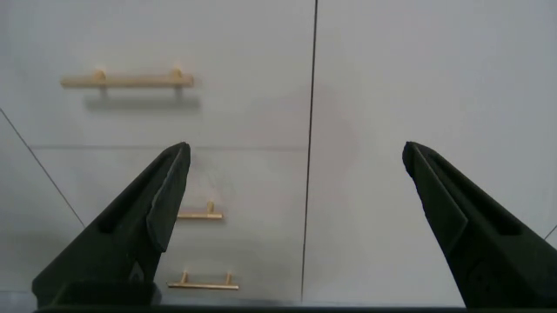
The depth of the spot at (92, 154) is 39.9 cm.
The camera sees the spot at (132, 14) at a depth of 27.3 cm.
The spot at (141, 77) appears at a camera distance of 31.8 cm.
